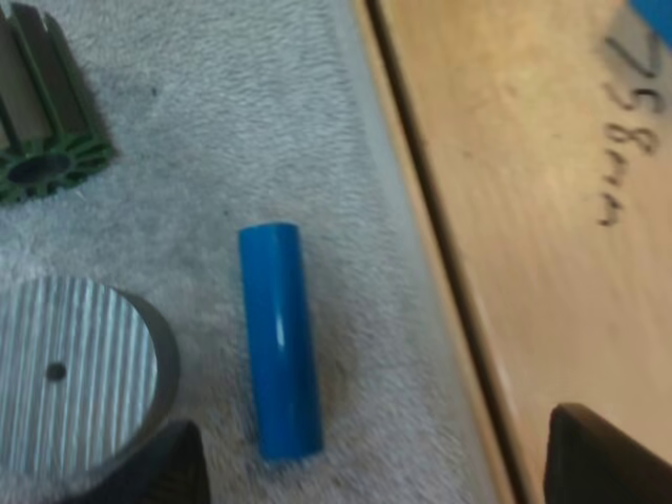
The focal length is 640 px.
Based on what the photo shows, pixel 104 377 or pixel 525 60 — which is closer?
pixel 104 377

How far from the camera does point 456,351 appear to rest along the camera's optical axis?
18.8 centimetres

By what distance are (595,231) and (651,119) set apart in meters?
0.041

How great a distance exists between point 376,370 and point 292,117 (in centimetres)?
8.1

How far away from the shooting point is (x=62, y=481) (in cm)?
17.3

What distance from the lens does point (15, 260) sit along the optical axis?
184 millimetres

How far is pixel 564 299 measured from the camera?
19.2 centimetres

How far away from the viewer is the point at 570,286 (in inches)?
7.59

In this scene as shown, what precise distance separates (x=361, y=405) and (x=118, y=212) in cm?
9.1

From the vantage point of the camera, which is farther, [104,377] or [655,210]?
[655,210]

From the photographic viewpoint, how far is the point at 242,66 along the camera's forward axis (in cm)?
19.9

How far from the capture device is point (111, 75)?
19.7cm

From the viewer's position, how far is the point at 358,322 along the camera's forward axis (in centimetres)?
18.7

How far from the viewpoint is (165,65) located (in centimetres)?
19.7

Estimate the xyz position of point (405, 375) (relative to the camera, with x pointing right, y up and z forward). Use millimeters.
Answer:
(16, -32, 185)

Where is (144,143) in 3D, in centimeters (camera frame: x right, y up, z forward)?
(-6.1, 3.6, 19.3)

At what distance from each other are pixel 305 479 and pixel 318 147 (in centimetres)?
9.7

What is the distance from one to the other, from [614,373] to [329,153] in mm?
107

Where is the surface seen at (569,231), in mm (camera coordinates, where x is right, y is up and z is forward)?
(67, 10, 195)

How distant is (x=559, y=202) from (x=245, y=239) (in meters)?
0.096
